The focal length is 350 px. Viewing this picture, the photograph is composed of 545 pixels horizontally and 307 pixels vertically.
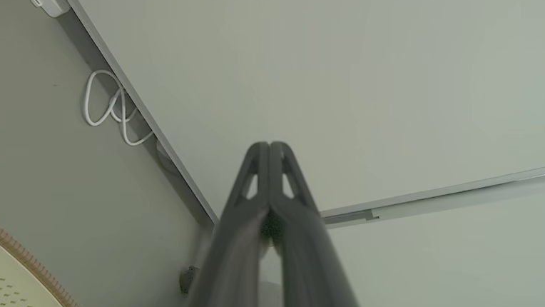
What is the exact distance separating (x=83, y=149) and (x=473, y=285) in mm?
1121

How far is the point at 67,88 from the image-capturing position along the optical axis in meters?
0.691

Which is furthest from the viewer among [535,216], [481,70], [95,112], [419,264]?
[419,264]

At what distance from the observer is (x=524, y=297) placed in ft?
3.496

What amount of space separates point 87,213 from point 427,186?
0.761 meters

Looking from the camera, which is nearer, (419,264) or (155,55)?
(155,55)

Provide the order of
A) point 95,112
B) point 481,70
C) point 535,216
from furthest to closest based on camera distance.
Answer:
point 535,216
point 95,112
point 481,70

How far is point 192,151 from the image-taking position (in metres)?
0.860

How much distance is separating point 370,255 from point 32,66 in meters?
0.947

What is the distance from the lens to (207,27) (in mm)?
666

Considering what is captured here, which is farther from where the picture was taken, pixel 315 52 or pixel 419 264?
pixel 419 264

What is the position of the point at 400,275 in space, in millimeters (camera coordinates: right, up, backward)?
(388, -369, -1071)

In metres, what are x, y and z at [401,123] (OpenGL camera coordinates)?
(0.285, 0.067, -0.758)

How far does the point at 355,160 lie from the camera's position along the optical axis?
2.729ft

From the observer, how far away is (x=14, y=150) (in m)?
0.565

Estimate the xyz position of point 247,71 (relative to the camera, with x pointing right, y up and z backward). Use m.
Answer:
(-0.052, 0.170, -0.717)

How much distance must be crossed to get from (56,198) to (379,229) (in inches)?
30.22

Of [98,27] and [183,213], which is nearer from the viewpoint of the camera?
[98,27]

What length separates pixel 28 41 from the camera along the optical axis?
0.625m

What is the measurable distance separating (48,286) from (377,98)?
63.6cm

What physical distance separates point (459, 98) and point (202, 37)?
1.768ft

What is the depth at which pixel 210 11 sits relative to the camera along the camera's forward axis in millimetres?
646

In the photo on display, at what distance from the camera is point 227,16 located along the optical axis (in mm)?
650
